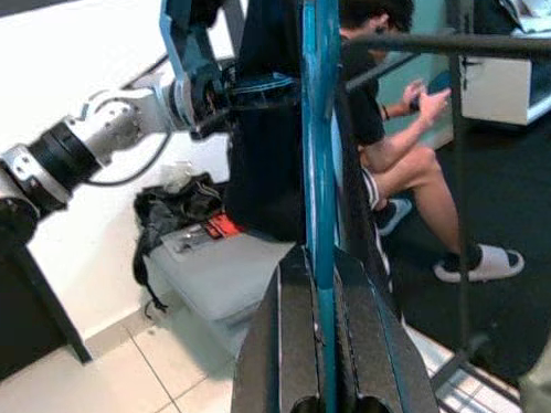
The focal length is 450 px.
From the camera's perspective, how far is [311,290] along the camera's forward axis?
0.272ft

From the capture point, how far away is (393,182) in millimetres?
1126

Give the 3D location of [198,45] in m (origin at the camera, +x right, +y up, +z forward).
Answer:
(-0.072, 0.149, 0.408)

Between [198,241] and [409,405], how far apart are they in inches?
43.60

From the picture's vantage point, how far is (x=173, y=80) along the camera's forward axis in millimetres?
413

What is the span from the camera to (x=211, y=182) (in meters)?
1.274

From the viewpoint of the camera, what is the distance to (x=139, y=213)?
120.7 cm

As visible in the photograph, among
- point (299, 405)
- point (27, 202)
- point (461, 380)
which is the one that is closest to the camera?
point (299, 405)

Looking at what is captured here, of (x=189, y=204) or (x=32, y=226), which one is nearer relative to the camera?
(x=32, y=226)

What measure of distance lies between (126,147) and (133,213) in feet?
2.739

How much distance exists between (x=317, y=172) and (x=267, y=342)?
0.038m

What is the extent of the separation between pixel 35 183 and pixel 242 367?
0.369 metres

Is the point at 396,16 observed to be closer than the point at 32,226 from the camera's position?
No

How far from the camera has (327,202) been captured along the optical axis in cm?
9.3

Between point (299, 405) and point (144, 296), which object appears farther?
point (144, 296)

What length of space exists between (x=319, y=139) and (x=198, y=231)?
43.38 inches

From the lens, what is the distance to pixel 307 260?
0.302 ft

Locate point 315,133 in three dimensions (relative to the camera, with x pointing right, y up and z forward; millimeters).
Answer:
(9, 16, 99)

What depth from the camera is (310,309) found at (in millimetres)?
79

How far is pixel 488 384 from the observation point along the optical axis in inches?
40.38

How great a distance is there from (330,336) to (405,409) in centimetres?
1.8

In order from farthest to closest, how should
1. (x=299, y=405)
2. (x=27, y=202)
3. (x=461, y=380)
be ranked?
1. (x=461, y=380)
2. (x=27, y=202)
3. (x=299, y=405)

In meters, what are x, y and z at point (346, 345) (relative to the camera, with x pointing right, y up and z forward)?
(0.012, -0.023, 0.074)
